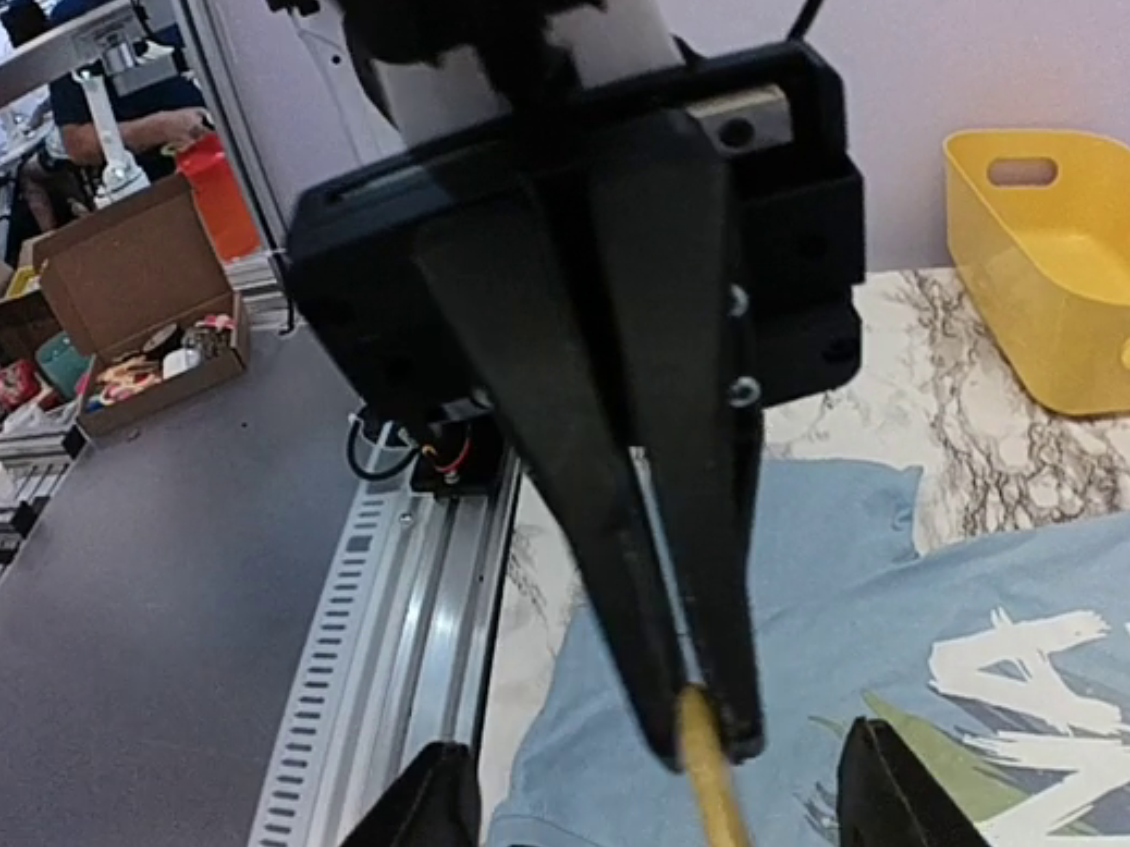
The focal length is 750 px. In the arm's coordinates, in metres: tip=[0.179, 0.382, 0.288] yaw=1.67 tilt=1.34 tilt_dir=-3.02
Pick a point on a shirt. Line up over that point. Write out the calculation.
Shirt: at (1122, 686)
Where the gripper would land: (641, 778)
Gap right in the picture ~ 0.245 m
Gap up in the picture ~ 0.118 m
Picture right, in the arm's axes = (cos(yaw), sin(yaw)) = (cos(1.67), sin(1.67)) = (-0.099, 0.995)
Picture up, in the arm's axes = (-sin(yaw), cos(yaw)) = (-0.995, -0.099)
Move = gap right * picture right + gap up * picture up = 0.245 * (-0.099, 0.995) + 0.118 * (-0.995, -0.099) = (-0.142, 0.232) m
Goal = tip + move = (0.179, 0.382) + (-0.142, 0.232) = (0.037, 0.614) m
Length of the move = sqrt((-0.142)**2 + 0.232**2) = 0.272 m
Lined up to begin with (within 0.02 m)? 0.272 >= 0.02, so no
